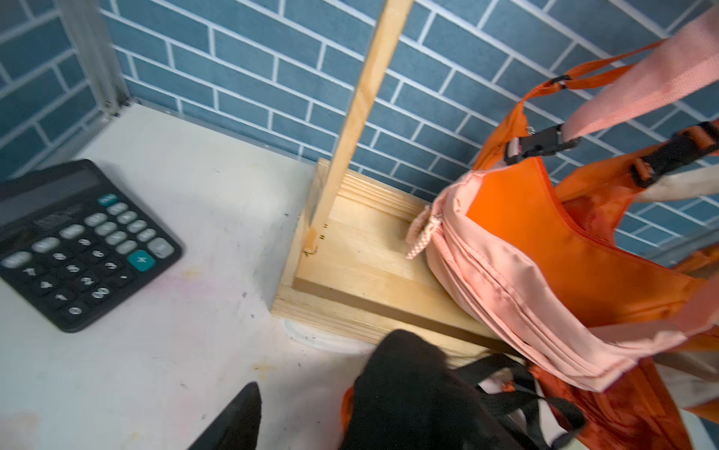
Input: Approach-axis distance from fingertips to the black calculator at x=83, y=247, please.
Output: Around 16.2 cm.
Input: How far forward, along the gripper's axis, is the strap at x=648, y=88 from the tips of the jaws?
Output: Around 17.5 cm.
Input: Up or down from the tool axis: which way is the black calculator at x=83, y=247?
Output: Down.
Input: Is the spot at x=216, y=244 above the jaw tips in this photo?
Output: Yes.
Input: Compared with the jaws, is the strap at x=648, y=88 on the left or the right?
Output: Right.
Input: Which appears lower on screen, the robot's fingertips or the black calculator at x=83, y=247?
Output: The robot's fingertips.
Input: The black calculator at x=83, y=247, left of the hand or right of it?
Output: Left.
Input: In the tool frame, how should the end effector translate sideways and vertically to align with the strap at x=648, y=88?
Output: 24.2 cm right, 9.9 cm up.
